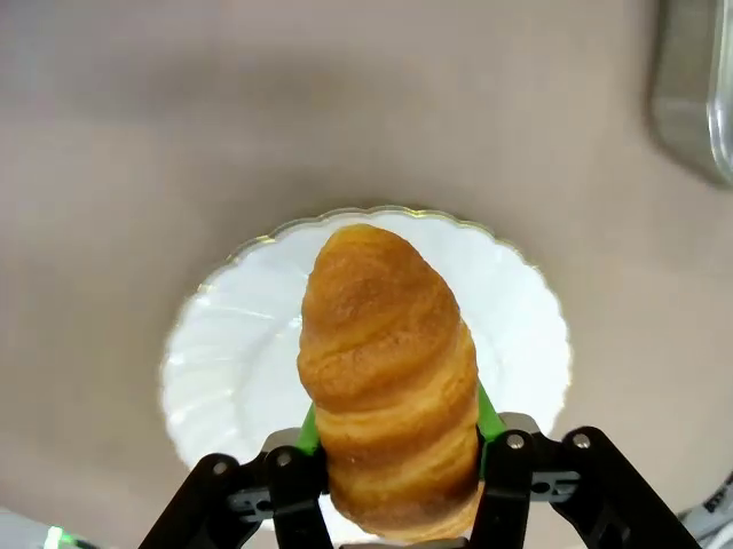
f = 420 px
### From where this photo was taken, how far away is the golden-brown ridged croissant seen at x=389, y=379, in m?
0.097 metres.

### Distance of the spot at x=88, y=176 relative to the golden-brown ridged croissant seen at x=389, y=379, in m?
0.154 metres.

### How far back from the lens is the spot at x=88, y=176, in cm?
14.9 centimetres.

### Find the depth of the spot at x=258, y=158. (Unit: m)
0.160 metres.

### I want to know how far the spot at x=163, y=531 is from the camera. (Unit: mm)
74 millimetres.

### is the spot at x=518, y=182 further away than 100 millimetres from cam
Yes.

